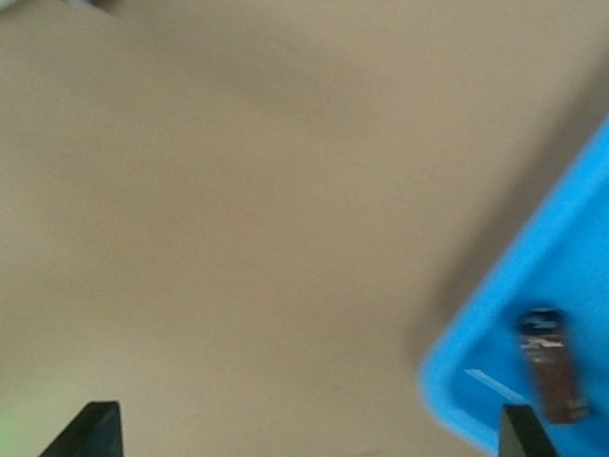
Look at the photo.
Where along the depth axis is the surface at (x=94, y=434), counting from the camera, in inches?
5.5 inches
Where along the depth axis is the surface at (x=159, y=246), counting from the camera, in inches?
16.8 inches
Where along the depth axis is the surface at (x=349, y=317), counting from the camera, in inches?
15.9 inches
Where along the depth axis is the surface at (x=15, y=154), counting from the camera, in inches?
17.0 inches
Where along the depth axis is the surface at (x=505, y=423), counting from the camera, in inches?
5.6 inches
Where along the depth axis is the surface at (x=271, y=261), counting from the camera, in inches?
15.9 inches
